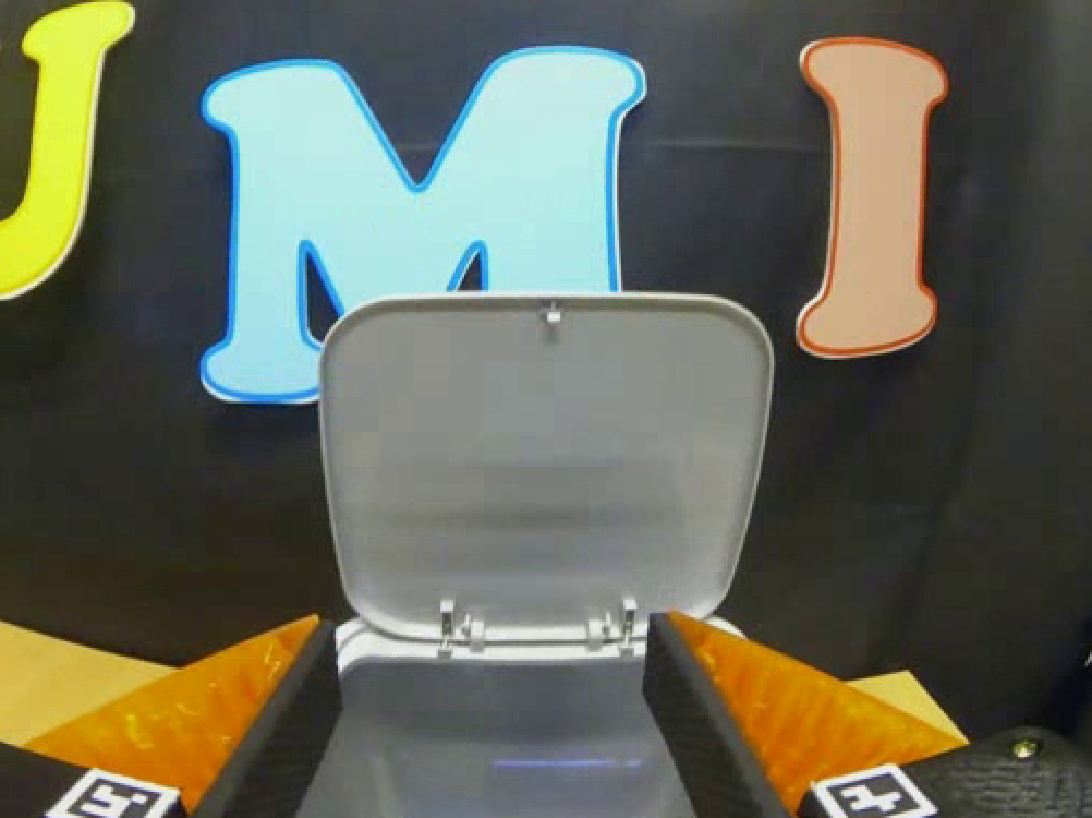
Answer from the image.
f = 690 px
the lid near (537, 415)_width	7.6 inches.
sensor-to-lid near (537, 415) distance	11.1 inches.
